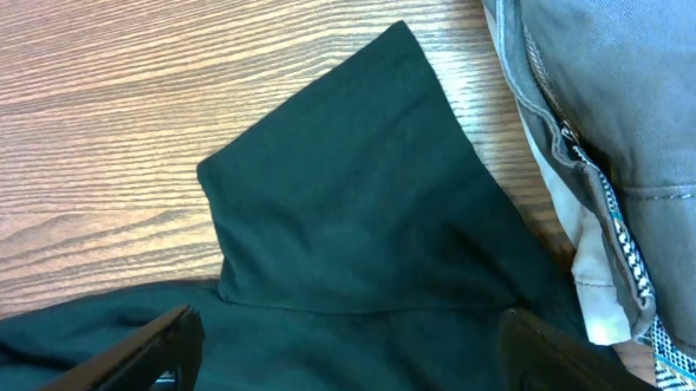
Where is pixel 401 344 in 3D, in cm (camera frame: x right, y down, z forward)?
(3.1, 8.6, 22.2)

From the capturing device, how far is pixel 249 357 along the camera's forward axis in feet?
0.82

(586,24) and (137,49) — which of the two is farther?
(137,49)

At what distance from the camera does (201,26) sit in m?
0.26

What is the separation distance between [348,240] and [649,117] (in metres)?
0.16

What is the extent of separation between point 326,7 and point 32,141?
0.26 meters

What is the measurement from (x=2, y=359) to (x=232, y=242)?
0.23 metres

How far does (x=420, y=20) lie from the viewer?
216mm

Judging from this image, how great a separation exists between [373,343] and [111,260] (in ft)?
0.66

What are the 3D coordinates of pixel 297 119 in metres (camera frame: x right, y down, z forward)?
(-0.031, -0.047, 0.237)

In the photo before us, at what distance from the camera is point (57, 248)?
29.6cm

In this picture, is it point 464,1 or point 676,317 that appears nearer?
point 676,317

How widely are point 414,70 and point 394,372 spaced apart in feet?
0.57

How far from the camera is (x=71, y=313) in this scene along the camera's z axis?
0.29m

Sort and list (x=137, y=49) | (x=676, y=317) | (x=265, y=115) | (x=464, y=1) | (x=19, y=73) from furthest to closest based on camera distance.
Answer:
(x=19, y=73), (x=137, y=49), (x=265, y=115), (x=464, y=1), (x=676, y=317)

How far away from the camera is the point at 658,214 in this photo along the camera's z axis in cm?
8.6

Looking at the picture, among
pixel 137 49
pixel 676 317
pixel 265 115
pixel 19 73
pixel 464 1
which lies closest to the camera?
pixel 676 317

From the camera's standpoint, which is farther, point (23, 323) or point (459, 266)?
point (23, 323)

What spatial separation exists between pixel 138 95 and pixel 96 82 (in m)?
0.04

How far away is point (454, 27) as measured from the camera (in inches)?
8.29

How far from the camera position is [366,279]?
0.23m

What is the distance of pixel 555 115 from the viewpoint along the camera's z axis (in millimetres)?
114

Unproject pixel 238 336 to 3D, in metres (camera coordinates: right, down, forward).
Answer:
(-0.072, 0.092, 0.251)
